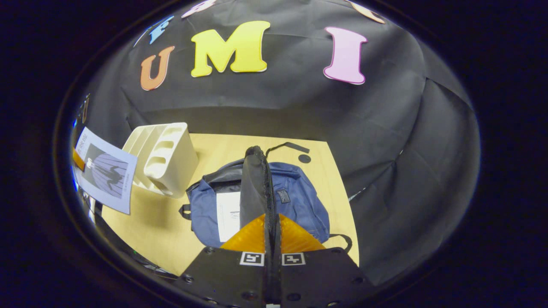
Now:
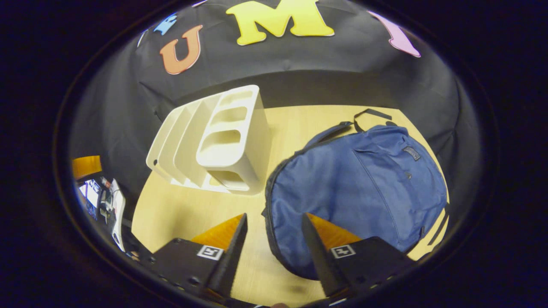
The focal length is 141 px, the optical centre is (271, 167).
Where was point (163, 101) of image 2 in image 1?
[134, 109]
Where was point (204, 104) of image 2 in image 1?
[156, 129]
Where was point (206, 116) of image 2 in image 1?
[154, 140]
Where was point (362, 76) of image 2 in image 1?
[285, 111]
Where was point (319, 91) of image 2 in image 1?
[246, 124]
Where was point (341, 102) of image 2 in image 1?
[266, 133]
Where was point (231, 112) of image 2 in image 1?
[166, 143]
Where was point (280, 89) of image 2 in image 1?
[215, 119]
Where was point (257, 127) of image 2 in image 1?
[176, 158]
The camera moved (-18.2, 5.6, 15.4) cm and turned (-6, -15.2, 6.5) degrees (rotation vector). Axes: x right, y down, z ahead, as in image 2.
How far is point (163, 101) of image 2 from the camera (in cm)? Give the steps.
In image 1: (134, 109)
Lens distortion: too large to triangulate
Estimated depth ≈ 64.3 cm
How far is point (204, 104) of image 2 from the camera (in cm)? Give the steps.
In image 1: (156, 129)
Lens distortion: too large to triangulate
Estimated depth ≈ 38.3 cm
